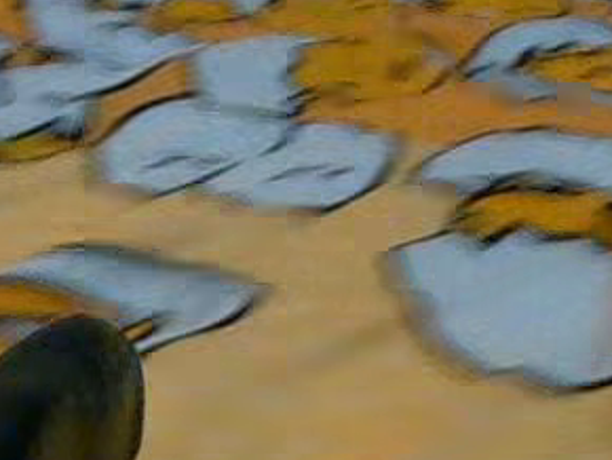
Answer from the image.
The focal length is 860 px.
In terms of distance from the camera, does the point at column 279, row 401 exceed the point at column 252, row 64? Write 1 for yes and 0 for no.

0

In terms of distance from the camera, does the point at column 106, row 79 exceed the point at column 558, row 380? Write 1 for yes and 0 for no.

1

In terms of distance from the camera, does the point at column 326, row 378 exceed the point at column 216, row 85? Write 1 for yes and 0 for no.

0

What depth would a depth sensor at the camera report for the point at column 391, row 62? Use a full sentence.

Along the camera's viewing axis, the point at column 391, row 62 is 0.653 m out.

